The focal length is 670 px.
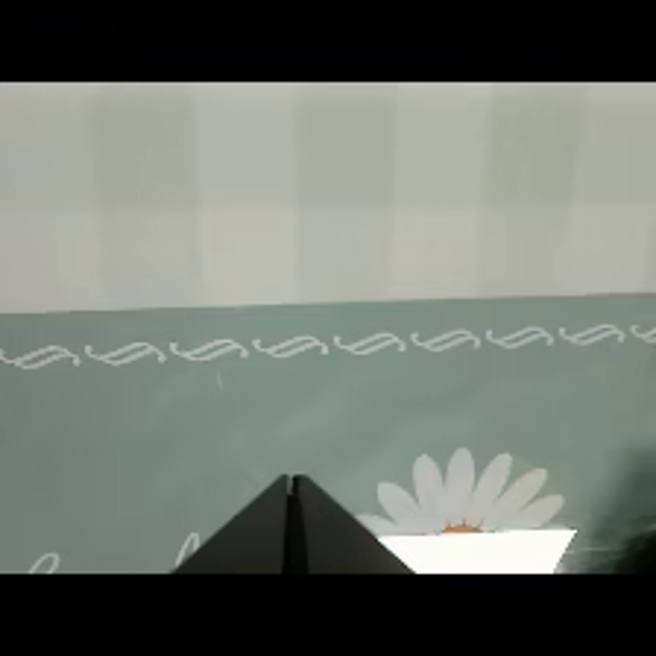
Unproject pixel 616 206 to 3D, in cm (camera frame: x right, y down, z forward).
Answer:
(14.9, -7.2, 30.3)

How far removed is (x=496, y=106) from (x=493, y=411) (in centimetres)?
13.8

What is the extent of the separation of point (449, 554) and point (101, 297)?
21.6 centimetres

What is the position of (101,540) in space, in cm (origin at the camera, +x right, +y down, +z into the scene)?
(-8.6, 8.2, 31.6)

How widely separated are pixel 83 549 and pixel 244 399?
0.105 m

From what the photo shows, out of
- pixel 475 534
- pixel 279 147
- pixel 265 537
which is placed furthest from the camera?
pixel 475 534

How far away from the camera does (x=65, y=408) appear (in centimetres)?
29.4

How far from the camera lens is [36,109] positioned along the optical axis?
0.254 meters

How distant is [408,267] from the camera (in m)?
0.297

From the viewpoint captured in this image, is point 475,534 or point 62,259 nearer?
point 62,259

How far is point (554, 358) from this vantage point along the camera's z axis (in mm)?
321

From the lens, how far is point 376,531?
0.337m

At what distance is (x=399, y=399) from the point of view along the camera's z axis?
317 mm

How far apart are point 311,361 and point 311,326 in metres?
0.017

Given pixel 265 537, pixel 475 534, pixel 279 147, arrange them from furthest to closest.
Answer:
pixel 475 534 > pixel 279 147 > pixel 265 537

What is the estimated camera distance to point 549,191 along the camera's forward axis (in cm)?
29.6

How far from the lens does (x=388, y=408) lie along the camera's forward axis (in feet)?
1.040

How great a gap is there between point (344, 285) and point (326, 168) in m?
0.050

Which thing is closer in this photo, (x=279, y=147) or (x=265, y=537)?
(x=265, y=537)

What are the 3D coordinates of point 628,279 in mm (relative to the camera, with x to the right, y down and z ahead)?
(161, -40, 315)

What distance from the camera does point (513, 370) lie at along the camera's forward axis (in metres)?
0.320

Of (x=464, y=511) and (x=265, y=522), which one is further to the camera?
(x=464, y=511)

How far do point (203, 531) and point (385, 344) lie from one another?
0.125 m
